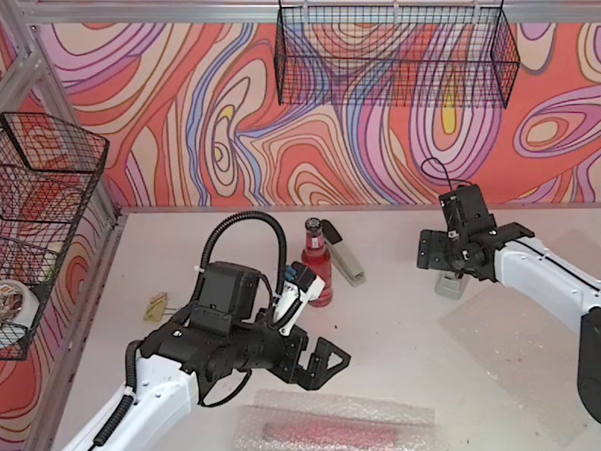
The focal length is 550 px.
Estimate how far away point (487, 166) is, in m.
1.187
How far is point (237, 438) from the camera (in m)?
0.852
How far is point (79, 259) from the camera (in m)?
1.149
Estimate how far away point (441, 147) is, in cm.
115.9
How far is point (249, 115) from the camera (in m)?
1.091
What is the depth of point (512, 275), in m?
0.713
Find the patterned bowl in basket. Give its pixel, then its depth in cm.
(1, 311), 73.2 cm
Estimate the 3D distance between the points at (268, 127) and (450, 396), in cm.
62.3
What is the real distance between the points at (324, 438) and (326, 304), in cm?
29.8
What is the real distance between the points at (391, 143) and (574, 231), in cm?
43.7
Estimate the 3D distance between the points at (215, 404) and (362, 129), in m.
0.658
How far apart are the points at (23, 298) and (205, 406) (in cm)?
28.6
